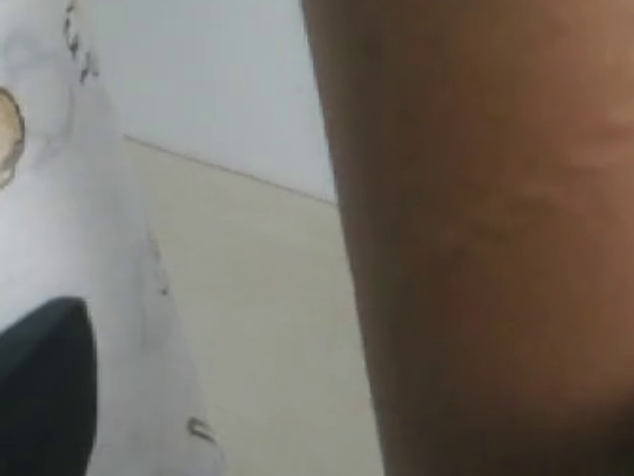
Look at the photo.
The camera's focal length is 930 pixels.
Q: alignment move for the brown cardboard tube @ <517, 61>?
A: right by 0.9 centimetres, up by 4.5 centimetres
